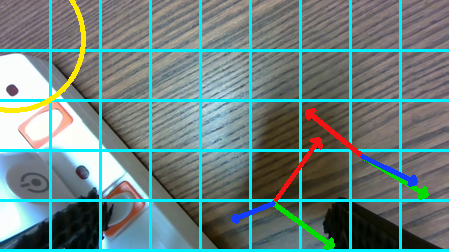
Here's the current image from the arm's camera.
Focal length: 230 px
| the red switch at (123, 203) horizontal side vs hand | left |
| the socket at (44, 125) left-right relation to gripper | left |
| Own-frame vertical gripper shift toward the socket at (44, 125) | up |
